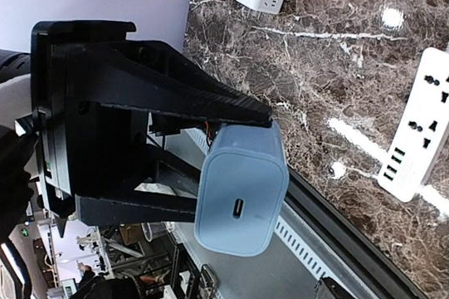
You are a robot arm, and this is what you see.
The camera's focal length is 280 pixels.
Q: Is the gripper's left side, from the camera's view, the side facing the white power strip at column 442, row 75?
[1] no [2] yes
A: 1
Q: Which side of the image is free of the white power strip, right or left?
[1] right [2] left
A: 2
